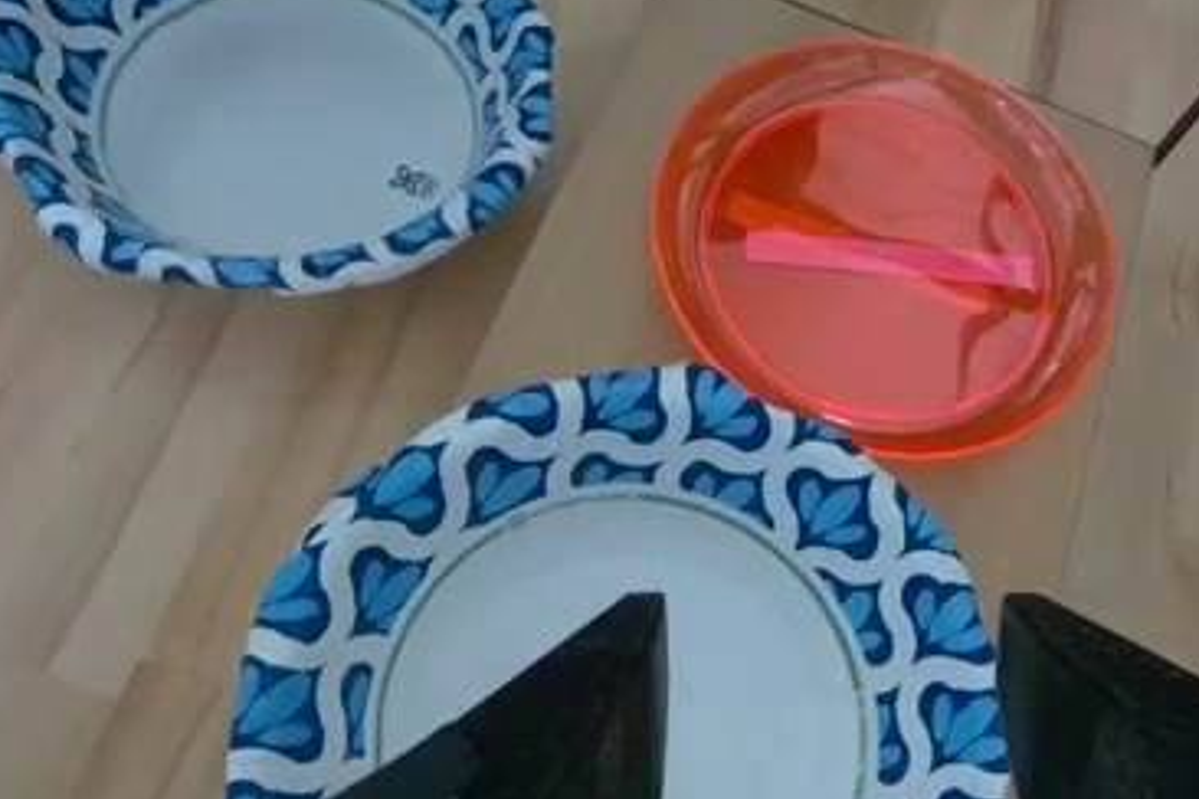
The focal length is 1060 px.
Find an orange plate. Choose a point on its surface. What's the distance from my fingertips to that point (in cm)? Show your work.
Where the fingertips would meet: pixel (852, 653), depth: about 11.0 cm
Orange plate: pixel (882, 230), depth: about 36.2 cm
Forward = object depth - fingertip depth = 36.2 - 11.0 = 25.2 cm
Right of the fingertips: about 3.4 cm
Down from the fingertips: about -10.0 cm
Straight-line distance = sqrt(forward^2 + right^2 + down^2) = sqrt(25.2^2 + 3.4^2 + (-10.0)^2) = 27.3 cm
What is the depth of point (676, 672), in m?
0.286
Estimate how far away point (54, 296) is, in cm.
35.2
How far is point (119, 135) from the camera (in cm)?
36.1
